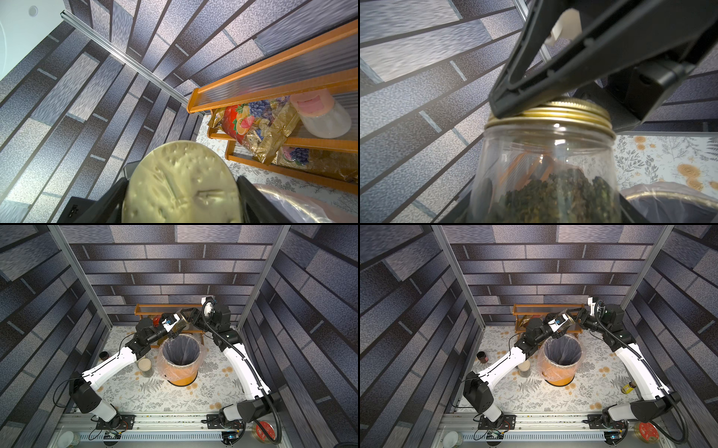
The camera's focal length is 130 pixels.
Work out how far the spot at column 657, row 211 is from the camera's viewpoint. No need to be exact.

18 centimeters

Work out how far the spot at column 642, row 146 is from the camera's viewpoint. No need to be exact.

52 centimeters

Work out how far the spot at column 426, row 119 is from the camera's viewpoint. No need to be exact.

36 centimeters

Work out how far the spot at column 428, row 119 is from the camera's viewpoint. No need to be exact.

36 centimeters

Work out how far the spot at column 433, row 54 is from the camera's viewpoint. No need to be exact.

39 centimeters

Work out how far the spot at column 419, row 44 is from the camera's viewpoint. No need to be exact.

37 centimeters

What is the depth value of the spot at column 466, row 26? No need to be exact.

46 centimeters

